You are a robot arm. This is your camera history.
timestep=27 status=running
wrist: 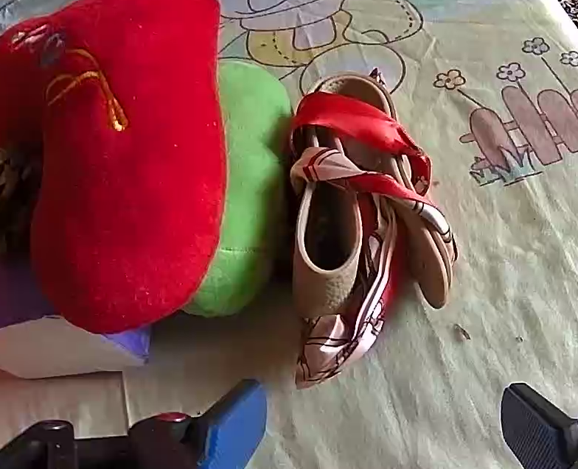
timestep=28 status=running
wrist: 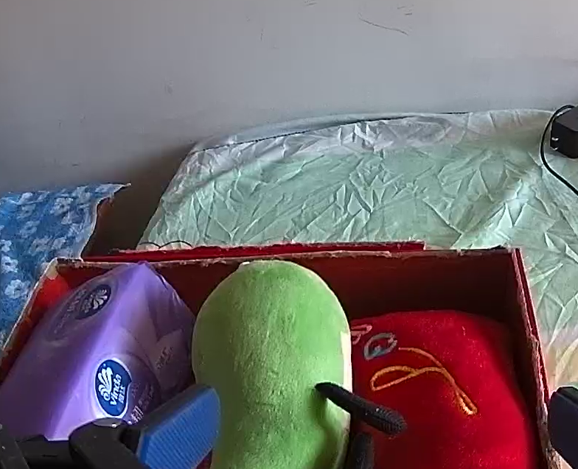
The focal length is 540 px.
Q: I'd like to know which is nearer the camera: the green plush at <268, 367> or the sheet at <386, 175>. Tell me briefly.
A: The green plush is in front.
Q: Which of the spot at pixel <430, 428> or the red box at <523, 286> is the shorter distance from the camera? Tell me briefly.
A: The spot at pixel <430, 428> is the nearer one.
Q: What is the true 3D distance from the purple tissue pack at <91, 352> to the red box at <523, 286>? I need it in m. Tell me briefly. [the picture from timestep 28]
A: Best guess: 0.213m.
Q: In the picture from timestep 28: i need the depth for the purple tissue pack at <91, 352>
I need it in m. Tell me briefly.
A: Estimated at 0.240m.
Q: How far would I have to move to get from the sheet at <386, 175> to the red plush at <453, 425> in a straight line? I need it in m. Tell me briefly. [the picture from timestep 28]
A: approx 0.412m
